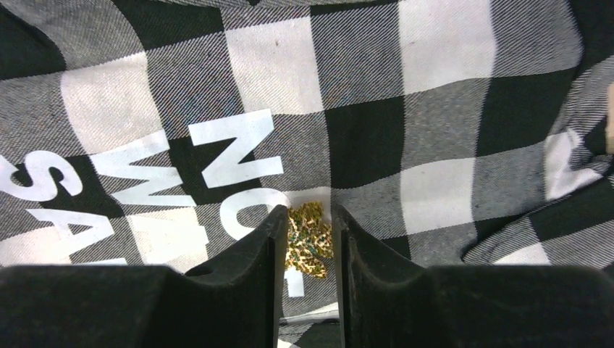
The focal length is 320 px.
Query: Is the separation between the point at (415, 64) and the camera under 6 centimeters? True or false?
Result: false
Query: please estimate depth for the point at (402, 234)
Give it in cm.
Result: 16.6
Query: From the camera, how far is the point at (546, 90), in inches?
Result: 5.3
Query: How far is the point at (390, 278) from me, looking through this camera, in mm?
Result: 64
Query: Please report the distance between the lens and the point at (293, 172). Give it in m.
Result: 0.145
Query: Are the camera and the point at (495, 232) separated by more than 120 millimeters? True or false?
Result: true
